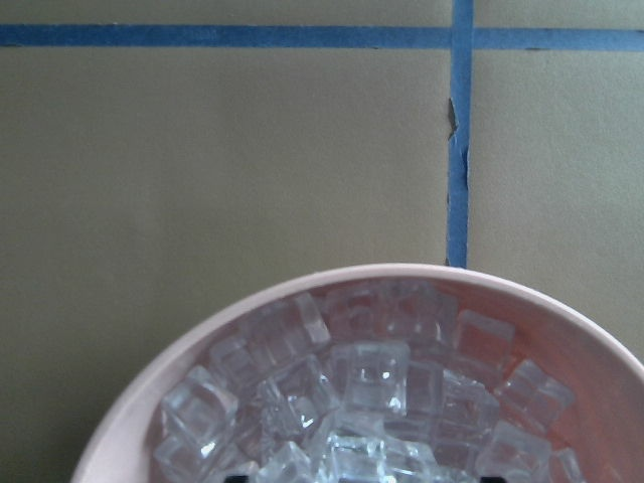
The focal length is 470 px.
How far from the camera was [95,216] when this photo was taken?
22.4cm

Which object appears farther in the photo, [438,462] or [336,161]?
[336,161]

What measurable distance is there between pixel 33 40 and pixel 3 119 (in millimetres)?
39

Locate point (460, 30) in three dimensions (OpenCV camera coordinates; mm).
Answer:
(66, -100, 223)

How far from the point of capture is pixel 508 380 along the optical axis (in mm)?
187

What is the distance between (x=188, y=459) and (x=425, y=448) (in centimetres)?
9.0

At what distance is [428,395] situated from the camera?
178 mm

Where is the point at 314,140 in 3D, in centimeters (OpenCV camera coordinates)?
(-0.4, -4.8, 22.5)

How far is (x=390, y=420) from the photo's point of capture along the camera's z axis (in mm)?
161

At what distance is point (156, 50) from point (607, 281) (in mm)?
249

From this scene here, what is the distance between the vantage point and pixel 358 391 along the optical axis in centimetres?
16.2

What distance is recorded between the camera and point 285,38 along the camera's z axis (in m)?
0.22

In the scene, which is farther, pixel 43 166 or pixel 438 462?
pixel 43 166

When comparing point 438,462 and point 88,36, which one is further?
point 88,36

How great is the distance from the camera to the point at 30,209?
0.22 meters

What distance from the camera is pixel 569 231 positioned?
0.23 m

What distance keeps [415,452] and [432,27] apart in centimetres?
18.8
